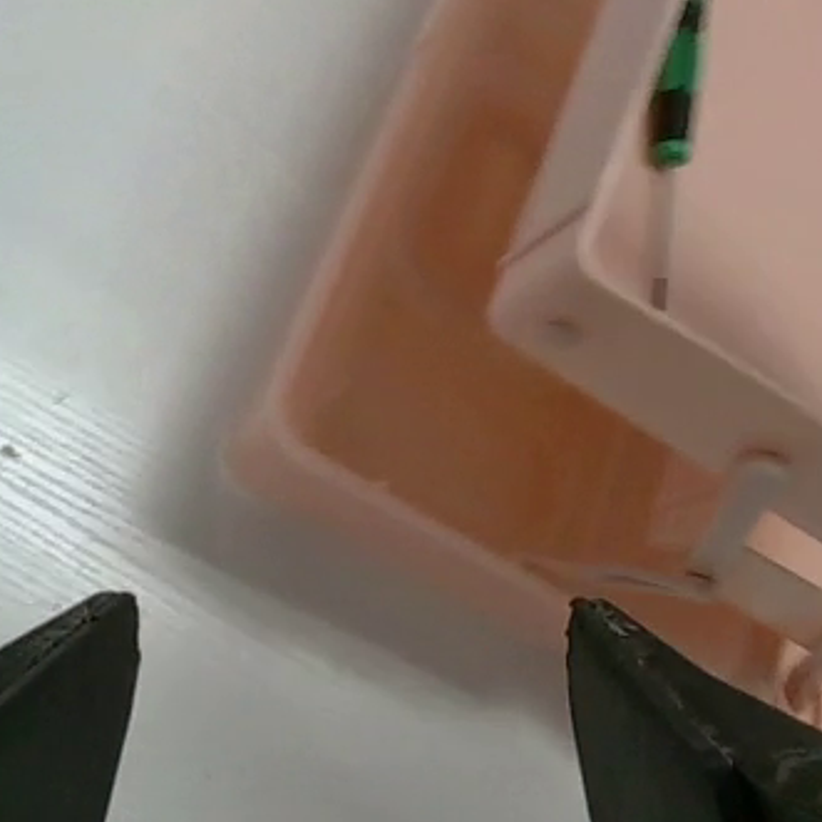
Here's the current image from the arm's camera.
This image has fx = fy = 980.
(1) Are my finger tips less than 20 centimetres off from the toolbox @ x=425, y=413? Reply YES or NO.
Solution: NO
